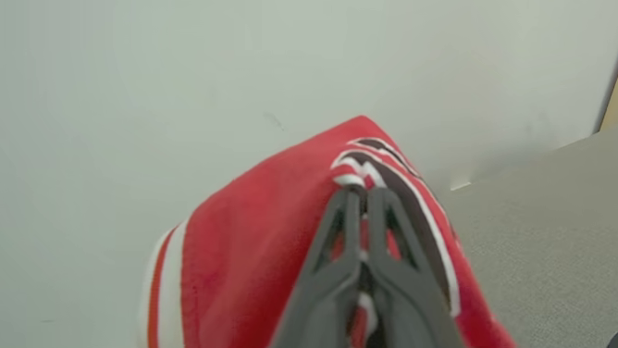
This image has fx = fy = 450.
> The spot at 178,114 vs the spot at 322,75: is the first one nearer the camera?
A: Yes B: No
A: Yes
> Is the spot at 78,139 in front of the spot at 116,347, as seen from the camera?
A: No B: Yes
B: Yes
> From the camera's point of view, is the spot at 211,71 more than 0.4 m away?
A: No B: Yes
B: Yes
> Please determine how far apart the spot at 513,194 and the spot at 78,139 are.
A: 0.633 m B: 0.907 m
A: 0.633 m
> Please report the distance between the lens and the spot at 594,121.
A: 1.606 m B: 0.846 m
A: 1.606 m
